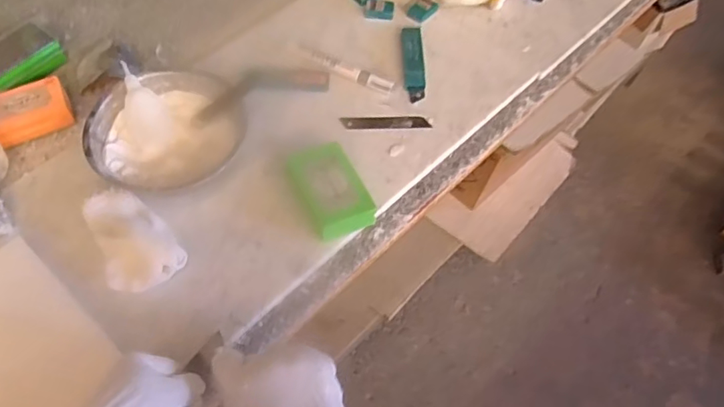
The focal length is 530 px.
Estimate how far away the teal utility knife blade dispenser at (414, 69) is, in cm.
63.3
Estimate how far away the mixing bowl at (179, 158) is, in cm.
56.4
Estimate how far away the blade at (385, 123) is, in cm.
59.9
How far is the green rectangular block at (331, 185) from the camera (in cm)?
53.3
